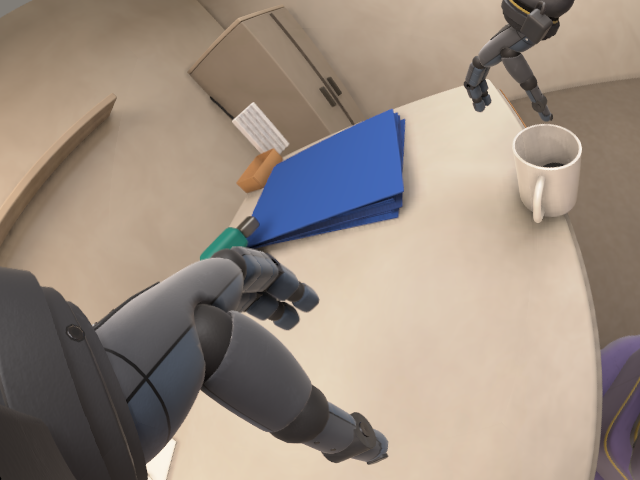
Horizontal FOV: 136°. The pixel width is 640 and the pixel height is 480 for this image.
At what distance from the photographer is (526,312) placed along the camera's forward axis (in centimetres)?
23.9

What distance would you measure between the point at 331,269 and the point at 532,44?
451 millimetres

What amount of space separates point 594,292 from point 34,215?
2.196 meters

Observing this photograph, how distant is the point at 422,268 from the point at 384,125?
16.35 inches

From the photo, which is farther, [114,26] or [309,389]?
[114,26]

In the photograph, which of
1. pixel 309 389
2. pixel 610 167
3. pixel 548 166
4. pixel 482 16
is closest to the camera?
pixel 309 389

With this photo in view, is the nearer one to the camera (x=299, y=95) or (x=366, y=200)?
(x=366, y=200)

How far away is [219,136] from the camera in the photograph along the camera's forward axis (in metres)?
1.474

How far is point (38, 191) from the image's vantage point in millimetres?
649

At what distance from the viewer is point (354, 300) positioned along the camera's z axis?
0.406 metres

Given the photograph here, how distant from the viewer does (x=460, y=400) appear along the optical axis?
229 mm

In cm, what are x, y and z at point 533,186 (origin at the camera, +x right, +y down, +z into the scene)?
(27.0, -6.8, 26.2)

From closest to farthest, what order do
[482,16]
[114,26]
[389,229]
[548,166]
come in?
[548,166], [389,229], [114,26], [482,16]

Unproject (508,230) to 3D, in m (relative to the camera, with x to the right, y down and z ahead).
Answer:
(0.262, -0.013, 0.312)

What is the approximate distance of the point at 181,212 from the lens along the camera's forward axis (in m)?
1.225

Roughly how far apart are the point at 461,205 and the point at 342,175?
0.913 ft

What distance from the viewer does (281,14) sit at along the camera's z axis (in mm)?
1303

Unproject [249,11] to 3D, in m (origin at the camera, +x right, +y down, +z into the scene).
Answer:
(-0.529, -1.713, 1.461)

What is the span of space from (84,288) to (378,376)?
113.6cm

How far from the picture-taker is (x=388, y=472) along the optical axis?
216mm

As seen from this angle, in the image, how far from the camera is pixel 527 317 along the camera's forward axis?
23.5 centimetres

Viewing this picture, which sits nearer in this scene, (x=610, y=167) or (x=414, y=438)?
(x=414, y=438)

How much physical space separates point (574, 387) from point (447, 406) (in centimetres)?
14.5
